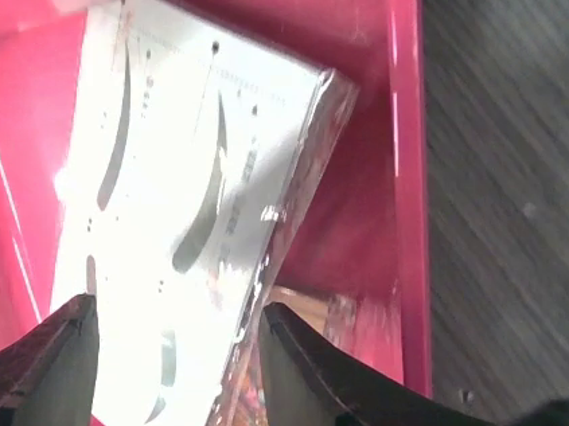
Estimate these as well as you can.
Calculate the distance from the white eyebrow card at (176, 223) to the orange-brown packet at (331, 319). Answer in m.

0.049

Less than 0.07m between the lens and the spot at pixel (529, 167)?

no

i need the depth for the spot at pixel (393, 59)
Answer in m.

0.103

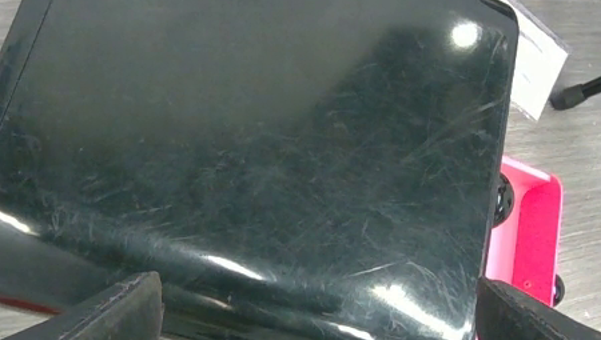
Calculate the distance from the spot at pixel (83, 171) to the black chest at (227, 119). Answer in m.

0.051

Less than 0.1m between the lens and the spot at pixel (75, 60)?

no

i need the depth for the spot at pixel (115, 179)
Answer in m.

0.185

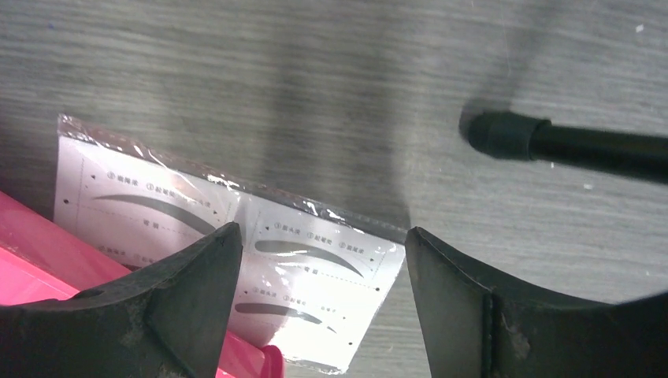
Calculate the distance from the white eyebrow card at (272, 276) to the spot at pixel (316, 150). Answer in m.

0.064

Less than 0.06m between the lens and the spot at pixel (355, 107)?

no

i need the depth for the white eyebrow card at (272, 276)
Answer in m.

0.160

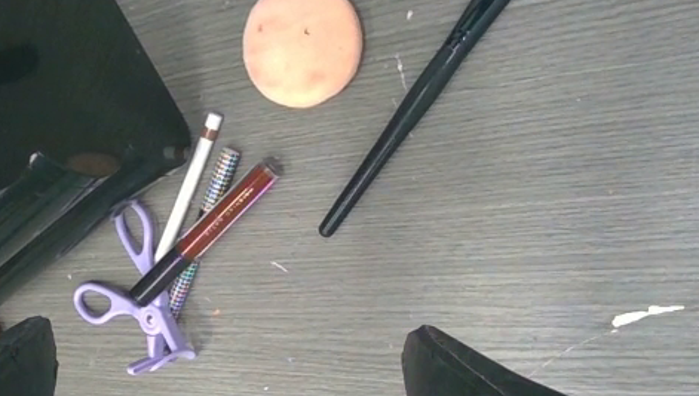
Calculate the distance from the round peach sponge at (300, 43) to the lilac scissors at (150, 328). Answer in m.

0.171

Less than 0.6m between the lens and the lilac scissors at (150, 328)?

yes

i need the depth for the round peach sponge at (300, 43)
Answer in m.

0.309

